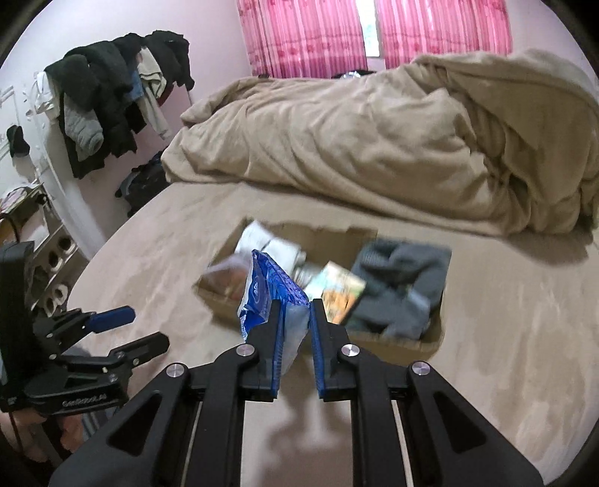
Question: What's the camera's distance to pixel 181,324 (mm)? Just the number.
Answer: 268

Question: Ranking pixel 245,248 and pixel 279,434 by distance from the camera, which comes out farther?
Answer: pixel 245,248

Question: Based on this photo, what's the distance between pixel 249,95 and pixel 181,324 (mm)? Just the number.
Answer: 678

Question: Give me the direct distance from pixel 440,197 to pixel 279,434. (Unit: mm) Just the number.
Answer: 388

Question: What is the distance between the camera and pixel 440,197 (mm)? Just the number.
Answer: 314

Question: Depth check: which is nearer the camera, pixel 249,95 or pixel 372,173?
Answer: pixel 372,173

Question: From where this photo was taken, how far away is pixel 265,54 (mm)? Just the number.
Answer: 1998

